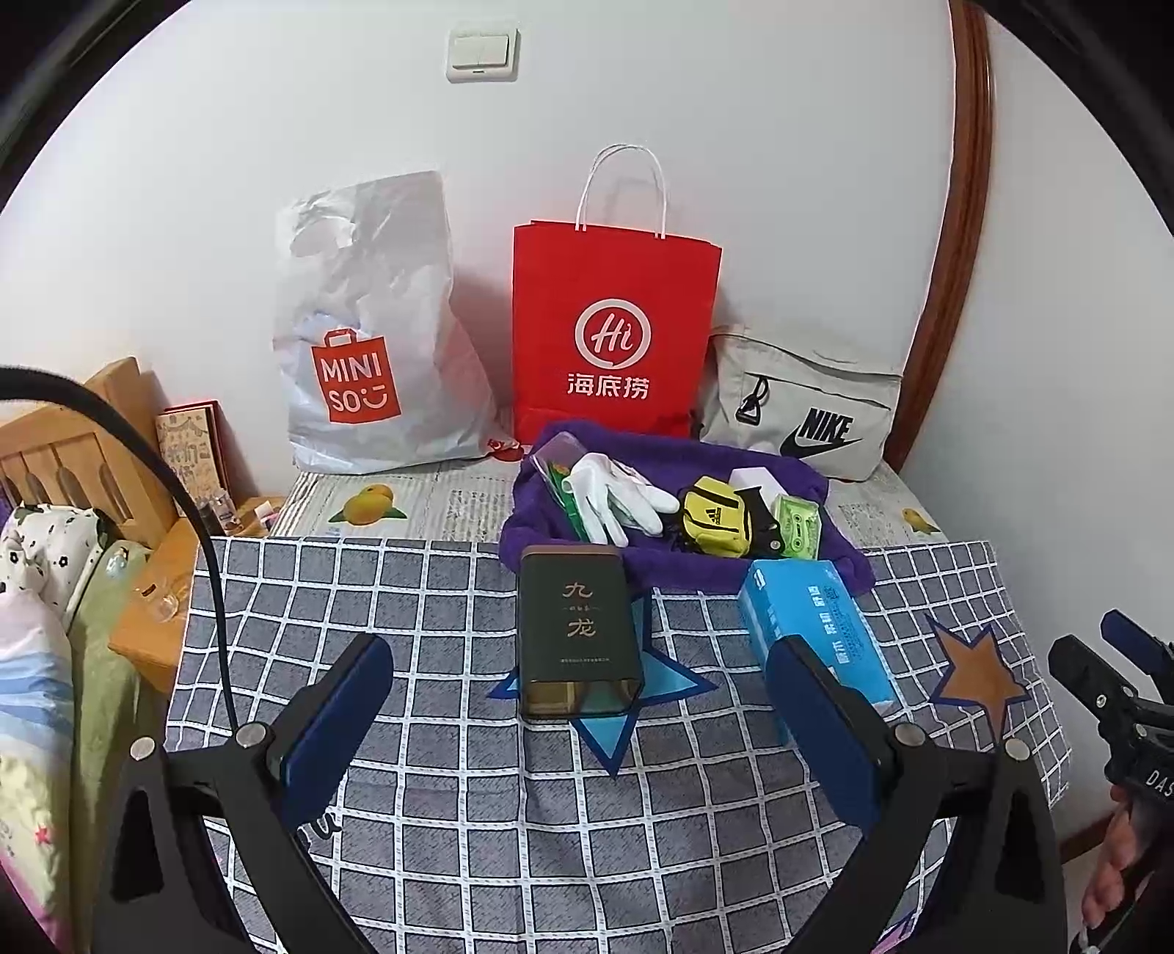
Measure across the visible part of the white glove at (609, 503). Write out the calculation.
Physical span ≈ 10.1 cm
Edges: (568, 475), (656, 535)
Apparent span = √((656 − 568)² + (535 − 475)²) = 107 px
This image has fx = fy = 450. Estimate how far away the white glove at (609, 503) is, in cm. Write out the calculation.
Depth = focal length × physical span ÷ apparent span = 450 × 10.1 ÷ 107 = 42.5 cm
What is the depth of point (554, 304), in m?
0.459
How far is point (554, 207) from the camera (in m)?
0.494
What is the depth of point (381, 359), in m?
0.386
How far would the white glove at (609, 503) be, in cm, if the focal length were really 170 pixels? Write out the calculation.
Depth = focal length × physical span ÷ apparent span = 170 × 10.1 ÷ 107 = 16.0 cm
